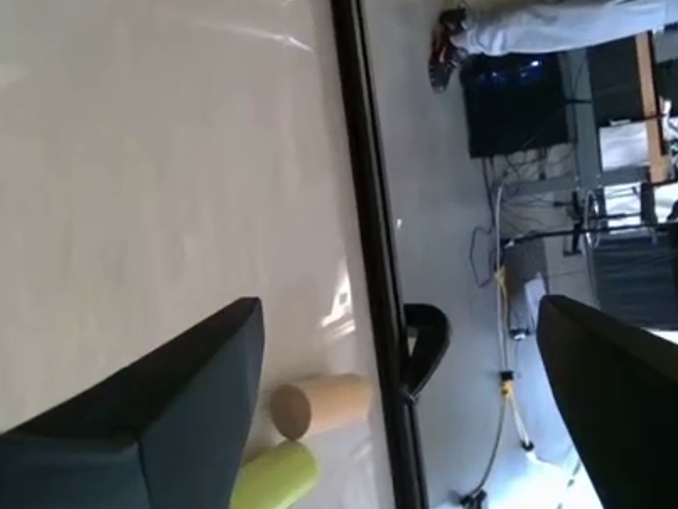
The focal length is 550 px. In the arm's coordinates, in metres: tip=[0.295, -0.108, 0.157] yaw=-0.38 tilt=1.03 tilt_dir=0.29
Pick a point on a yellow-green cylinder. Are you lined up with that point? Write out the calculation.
Yellow-green cylinder: pixel (269, 484)
Spot straight below the gripper: (20, 338)
Gap right in the picture ≈ 0.118 m
Gap up in the picture ≈ -0.070 m
Picture right, in the arm's axes = (cos(yaw), sin(yaw)) = (cos(-0.38), sin(-0.38)) = (0.929, -0.371)
Picture up, in the arm's axes = (-sin(yaw), cos(yaw)) = (0.371, 0.929)
Move = gap right × picture right + gap up × picture up = 0.118 × (0.929, -0.371) + (-0.070) × (0.371, 0.929) = (0.084, -0.109) m
New position = tip + move = (0.295, -0.108) + (0.084, -0.109) = (0.379, -0.217) m
Length of the move = √(0.084² + (-0.109)²) = 0.138 m
Lined up (within 0.02 m)? 0.138 ≥ 0.02, so no
